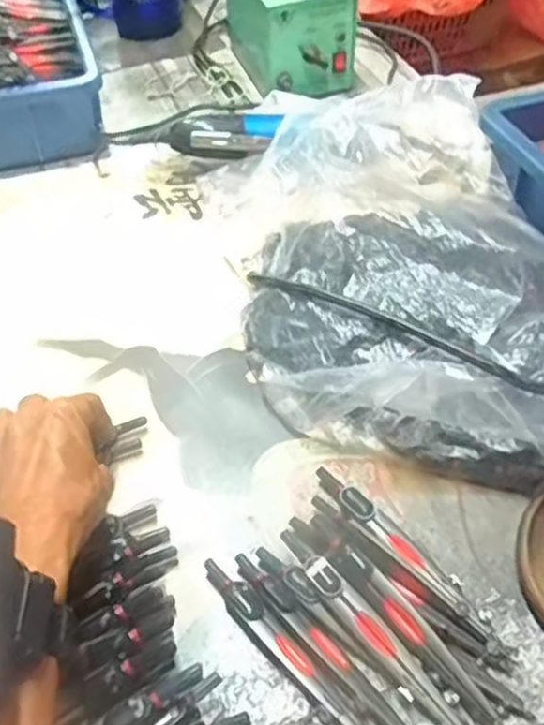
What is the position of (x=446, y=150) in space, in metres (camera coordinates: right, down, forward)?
(0.144, -0.175, 0.602)

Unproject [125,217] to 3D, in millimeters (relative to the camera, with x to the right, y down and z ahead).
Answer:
(-125, -123, 608)

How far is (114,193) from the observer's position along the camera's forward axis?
631 mm

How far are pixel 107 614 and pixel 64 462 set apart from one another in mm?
76

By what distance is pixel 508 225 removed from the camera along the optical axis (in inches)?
21.68

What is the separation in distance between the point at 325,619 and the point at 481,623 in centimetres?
7.9

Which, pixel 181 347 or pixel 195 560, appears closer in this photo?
pixel 195 560

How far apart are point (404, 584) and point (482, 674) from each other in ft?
0.183

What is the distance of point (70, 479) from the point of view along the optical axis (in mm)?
330

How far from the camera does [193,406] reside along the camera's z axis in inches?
18.61

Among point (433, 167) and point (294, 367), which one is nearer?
point (294, 367)

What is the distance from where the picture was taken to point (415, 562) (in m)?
0.382

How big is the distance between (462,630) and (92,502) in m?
0.196

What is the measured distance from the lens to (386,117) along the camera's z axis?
0.606 meters

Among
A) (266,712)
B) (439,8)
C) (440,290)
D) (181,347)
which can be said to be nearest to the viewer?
(266,712)

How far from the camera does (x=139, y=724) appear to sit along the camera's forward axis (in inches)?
11.99

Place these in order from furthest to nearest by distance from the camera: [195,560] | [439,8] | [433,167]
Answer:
[439,8] > [433,167] > [195,560]

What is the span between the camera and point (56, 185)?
0.646 meters

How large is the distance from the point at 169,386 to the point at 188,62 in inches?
18.62

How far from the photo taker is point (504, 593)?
37.7 centimetres

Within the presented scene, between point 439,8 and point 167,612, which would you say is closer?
point 167,612

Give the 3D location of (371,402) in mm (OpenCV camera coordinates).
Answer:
(59, 24, 425)

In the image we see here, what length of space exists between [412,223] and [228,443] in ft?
0.613
